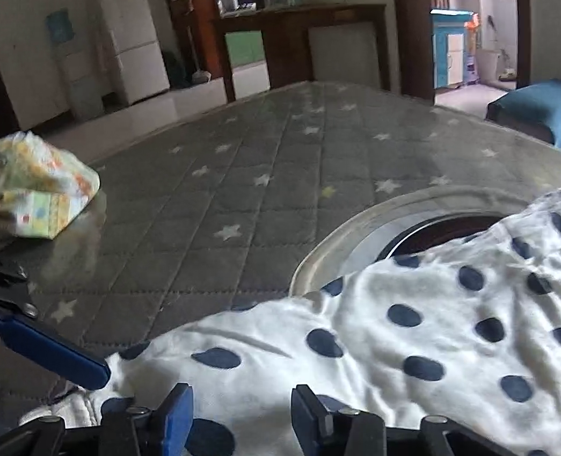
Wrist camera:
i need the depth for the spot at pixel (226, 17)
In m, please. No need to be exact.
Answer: ~2.21 m
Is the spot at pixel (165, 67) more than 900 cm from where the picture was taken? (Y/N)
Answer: N
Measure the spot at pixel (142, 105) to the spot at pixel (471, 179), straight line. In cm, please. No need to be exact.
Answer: ~385 cm
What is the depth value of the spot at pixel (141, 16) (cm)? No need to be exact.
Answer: ~345 cm
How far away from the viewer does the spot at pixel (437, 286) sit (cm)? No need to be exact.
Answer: ~25 cm
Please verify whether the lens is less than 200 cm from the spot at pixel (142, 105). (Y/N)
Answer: N
